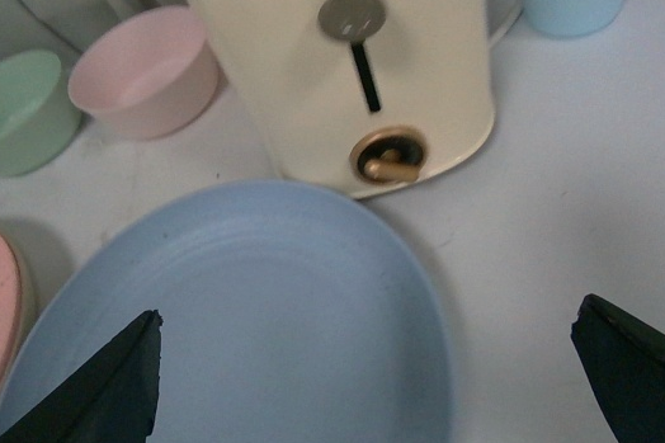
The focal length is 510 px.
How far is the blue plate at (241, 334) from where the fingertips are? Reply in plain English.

The blue plate at (241, 334) is located 17.5 centimeters from the end effector's fingertips.

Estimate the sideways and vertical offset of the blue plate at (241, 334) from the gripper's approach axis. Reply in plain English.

The in-plane displacement from the gripper axis to the blue plate at (241, 334) amounts to 4.1 centimeters left and 12.3 centimeters down.

